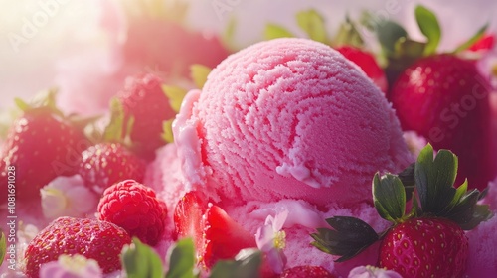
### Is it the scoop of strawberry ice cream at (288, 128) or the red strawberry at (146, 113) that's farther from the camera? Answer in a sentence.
Of the two, the scoop of strawberry ice cream at (288, 128) and the red strawberry at (146, 113), the farther is the red strawberry.

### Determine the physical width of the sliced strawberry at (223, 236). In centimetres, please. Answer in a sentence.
The sliced strawberry at (223, 236) has a width of 1.5 centimetres.

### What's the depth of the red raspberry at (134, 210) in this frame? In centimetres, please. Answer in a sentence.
In camera coordinates, the red raspberry at (134, 210) has a depth of 25.4 centimetres.

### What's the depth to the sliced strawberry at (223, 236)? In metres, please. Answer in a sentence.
The range from the camera to the sliced strawberry at (223, 236) is 0.243 metres.

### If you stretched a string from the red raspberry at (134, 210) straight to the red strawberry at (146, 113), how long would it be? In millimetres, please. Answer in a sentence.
A straight line from the red raspberry at (134, 210) to the red strawberry at (146, 113) would be 56 millimetres long.

